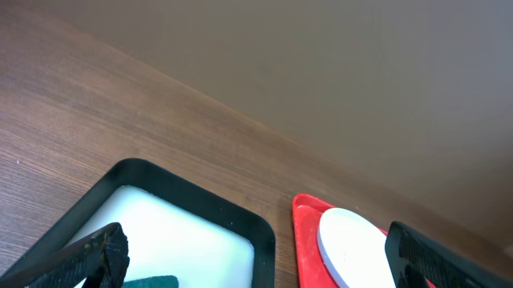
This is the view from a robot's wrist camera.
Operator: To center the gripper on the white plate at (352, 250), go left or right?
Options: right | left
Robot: right
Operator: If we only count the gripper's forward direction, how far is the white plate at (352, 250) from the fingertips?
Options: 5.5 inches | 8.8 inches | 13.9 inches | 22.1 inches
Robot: 8.8 inches
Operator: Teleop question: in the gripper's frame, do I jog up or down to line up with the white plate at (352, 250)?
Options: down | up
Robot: down
